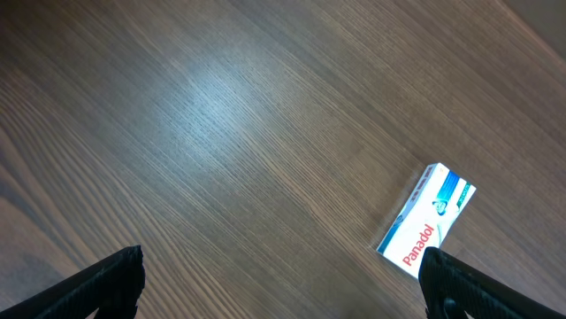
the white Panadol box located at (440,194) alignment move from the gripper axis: right 6.7 inches, down 3.8 inches
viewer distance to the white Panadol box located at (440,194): 12.2 inches
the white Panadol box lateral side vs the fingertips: right
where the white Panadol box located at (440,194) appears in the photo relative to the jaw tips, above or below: above
